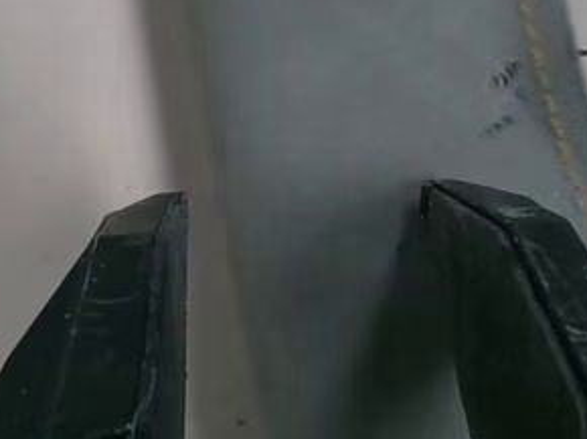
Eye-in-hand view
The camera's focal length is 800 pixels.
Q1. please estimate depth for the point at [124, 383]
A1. 66 mm

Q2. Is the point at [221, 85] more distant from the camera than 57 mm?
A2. yes

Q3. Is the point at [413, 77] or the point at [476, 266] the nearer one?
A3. the point at [476, 266]

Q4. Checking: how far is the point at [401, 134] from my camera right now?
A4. 110 mm

